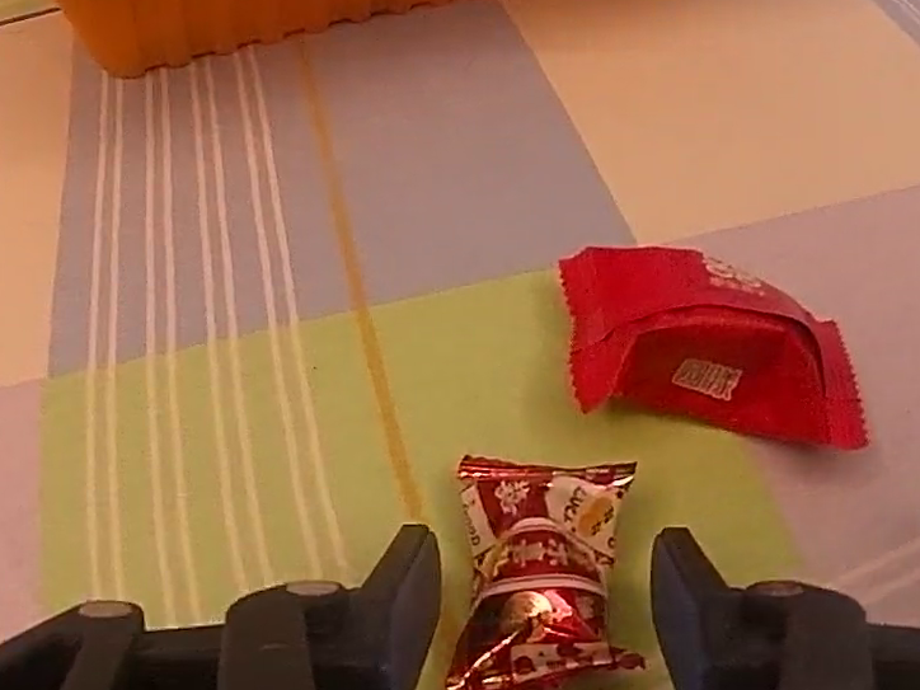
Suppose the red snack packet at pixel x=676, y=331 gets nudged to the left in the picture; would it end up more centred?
yes
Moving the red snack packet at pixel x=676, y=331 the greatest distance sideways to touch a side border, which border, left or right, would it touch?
left
